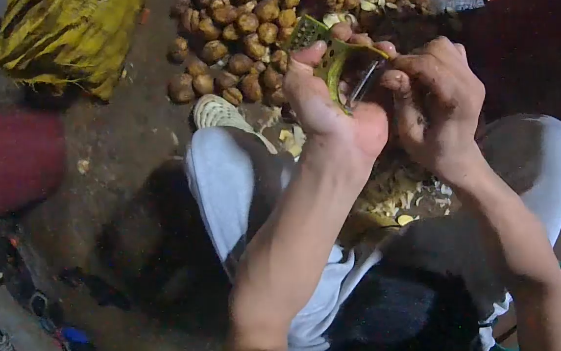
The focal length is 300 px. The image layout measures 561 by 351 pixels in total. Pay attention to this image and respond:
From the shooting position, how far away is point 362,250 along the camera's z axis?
0.48 meters

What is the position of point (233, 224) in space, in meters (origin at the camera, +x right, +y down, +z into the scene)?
(-0.054, 0.055, 0.335)

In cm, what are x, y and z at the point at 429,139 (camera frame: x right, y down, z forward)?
(11.3, -2.7, 20.8)

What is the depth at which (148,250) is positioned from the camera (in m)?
1.00

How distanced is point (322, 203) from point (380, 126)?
0.08 meters

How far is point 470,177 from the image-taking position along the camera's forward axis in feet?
0.76

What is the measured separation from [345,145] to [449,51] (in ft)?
0.37

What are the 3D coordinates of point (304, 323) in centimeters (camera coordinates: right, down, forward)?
(2.6, 21.0, 39.1)

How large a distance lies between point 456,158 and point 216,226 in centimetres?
26.0

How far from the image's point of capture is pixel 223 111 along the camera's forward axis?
30.70 inches

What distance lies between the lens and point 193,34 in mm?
776

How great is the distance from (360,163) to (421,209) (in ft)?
2.25

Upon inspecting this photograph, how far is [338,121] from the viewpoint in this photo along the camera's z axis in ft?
0.70

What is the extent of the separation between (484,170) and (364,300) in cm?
27.1

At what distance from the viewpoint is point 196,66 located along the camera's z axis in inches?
31.42

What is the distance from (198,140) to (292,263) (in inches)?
6.78

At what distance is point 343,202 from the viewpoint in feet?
0.83

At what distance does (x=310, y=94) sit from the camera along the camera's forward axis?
21.7cm
